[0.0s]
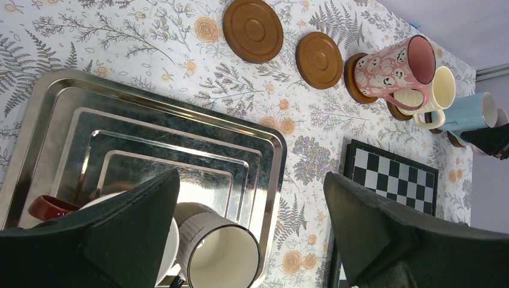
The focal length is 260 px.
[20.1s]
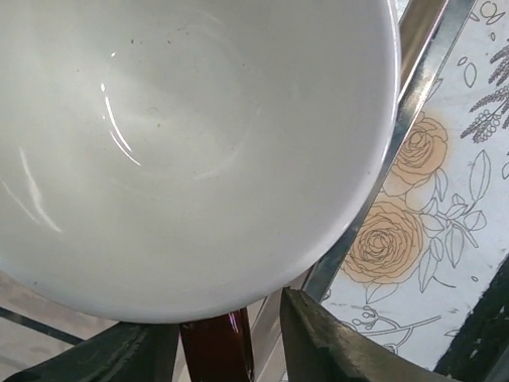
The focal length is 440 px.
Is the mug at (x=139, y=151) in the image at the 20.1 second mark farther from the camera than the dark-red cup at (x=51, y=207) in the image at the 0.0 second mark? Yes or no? no
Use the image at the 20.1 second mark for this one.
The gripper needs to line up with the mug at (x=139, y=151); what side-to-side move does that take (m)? left by 0.027 meters
